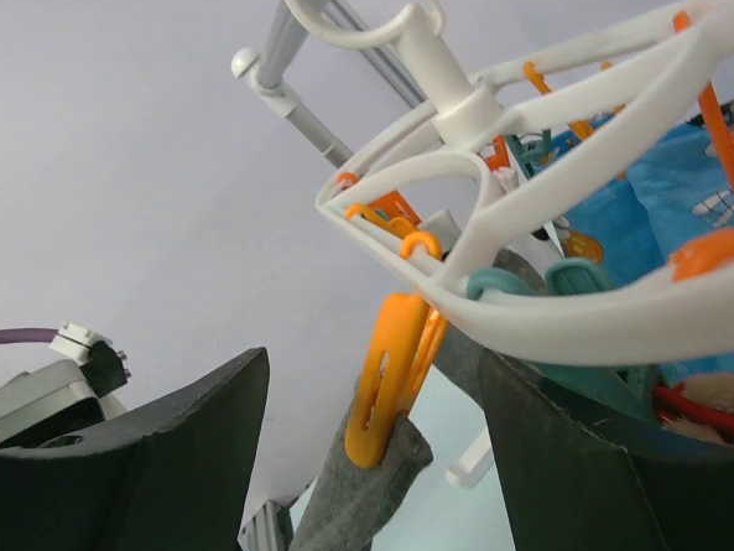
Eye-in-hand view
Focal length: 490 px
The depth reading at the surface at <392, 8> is 758 millimetres.
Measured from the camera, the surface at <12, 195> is 713 millimetres away.
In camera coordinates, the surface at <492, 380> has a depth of 138 millimetres.
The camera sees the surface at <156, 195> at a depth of 767 millimetres.
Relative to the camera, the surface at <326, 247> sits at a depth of 864 millimetres.
